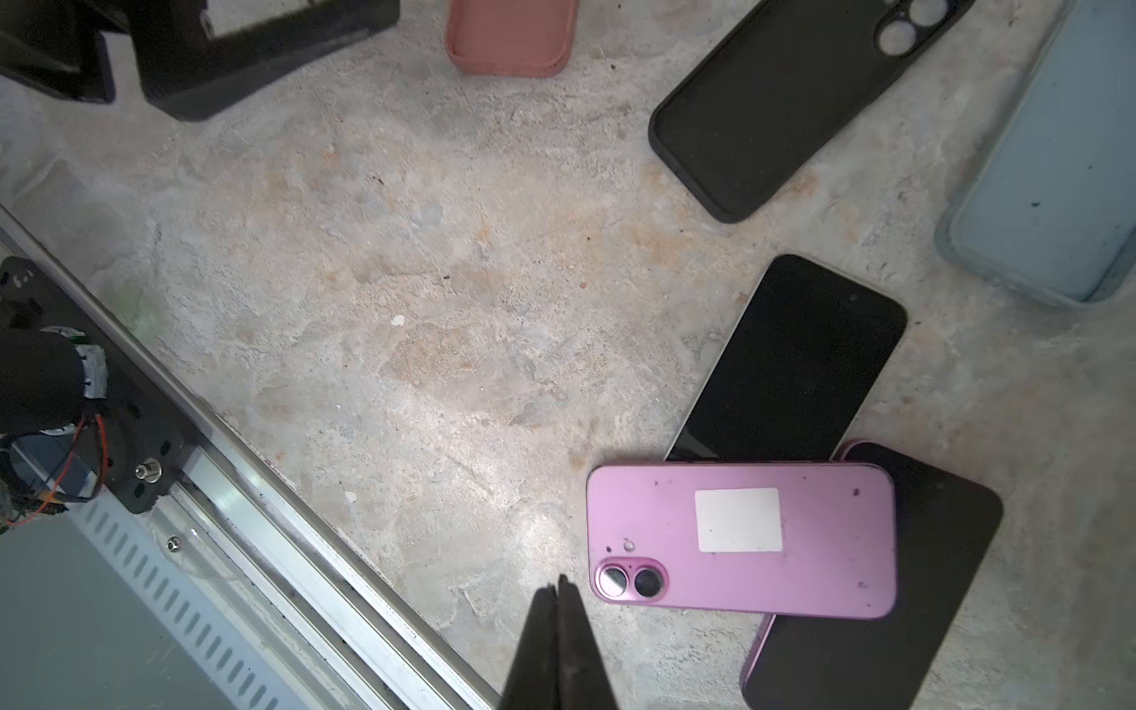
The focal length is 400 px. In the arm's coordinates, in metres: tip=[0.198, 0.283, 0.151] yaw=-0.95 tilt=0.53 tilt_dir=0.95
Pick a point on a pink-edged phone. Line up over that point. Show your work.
Pink-edged phone: pixel (704, 536)
Spot straight below the gripper: (586, 488)
Error right in the picture ≈ 0.062 m
Error up in the picture ≈ -0.021 m
Picture right, in the arm's axes = (cos(yaw), sin(yaw)) = (cos(-0.95), sin(-0.95)) = (0.582, -0.813)
Picture up, in the arm's axes = (-sin(yaw), cos(yaw)) = (0.813, 0.582)
Move = error right · picture right + error up · picture up = 0.062 · (0.582, -0.813) + (-0.021) · (0.813, 0.582) = (0.019, -0.063) m
New position = tip + move = (0.198, 0.283) + (0.019, -0.063) = (0.217, 0.220) m
Length of the move = √(0.019² + (-0.063)²) = 0.066 m
Lined up before the move (within 0.02 m)? 0.066 ≥ 0.02, so no
